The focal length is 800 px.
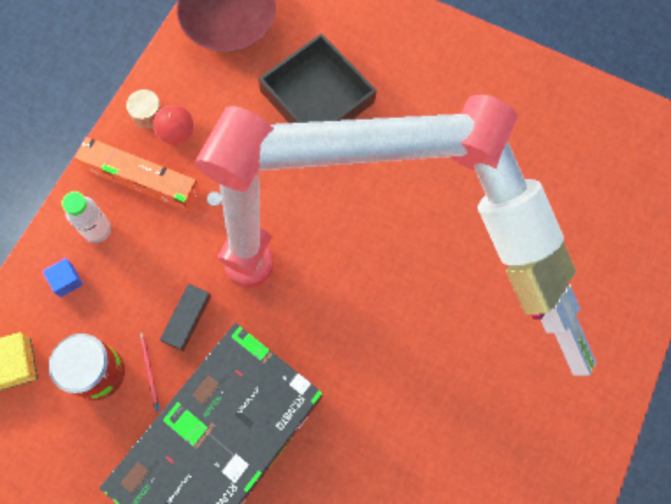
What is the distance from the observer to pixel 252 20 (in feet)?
4.202

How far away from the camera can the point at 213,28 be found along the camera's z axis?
4.183 feet

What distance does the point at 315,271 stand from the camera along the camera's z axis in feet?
3.866

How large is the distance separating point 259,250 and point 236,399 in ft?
0.638

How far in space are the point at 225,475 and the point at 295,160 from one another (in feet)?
1.553

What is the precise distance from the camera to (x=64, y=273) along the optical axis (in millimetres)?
1129

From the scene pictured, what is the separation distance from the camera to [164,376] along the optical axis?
1.132 meters

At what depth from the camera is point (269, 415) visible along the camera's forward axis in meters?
1.040

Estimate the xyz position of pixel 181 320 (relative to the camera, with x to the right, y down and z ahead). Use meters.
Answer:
(-0.217, 0.093, 1.126)

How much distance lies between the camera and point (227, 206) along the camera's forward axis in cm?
84.4

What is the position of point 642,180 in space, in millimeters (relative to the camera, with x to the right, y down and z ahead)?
(474, -114, 1233)

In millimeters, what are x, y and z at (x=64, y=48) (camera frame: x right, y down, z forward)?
(-804, -602, 2288)

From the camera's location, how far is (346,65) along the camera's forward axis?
1.229m

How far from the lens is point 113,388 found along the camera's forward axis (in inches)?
43.31
